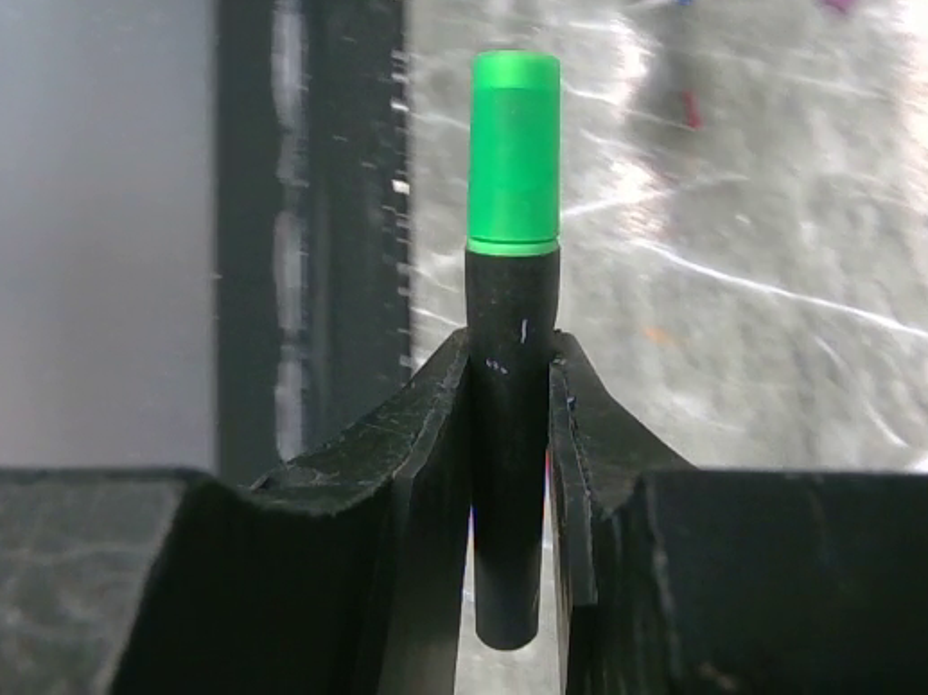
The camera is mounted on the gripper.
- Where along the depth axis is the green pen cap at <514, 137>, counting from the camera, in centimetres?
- 11.3 centimetres
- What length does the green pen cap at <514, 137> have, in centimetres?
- 3.3 centimetres
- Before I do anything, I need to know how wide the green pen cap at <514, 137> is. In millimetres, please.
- 14 millimetres
